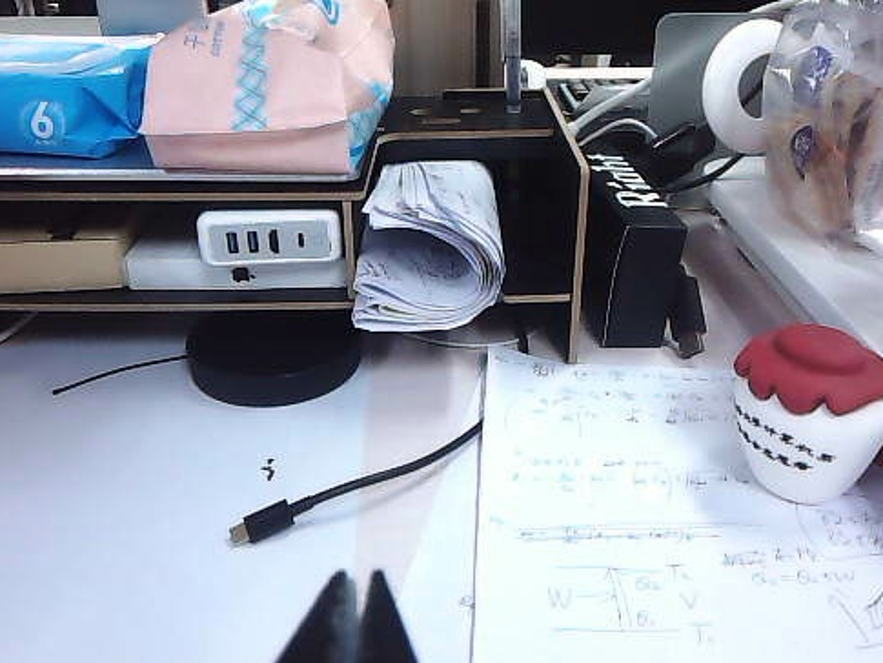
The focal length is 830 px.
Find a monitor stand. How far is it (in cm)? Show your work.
Pixel: (272, 361)
Edge pixels: (188, 362), (359, 358)
Size in pixels = √((359 - 188)² + (362 - 358)²) = 171 px
Actual size ≈ 9.4 cm
Distance from the camera = focal length · actual size / size in pixels = 830 · 9.4 / 171 = 45.6 cm
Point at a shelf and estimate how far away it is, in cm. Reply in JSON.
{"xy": [441, 117], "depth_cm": 55.5}
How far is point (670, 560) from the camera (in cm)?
34.2
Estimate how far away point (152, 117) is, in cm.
41.7
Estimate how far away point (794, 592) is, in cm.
32.5
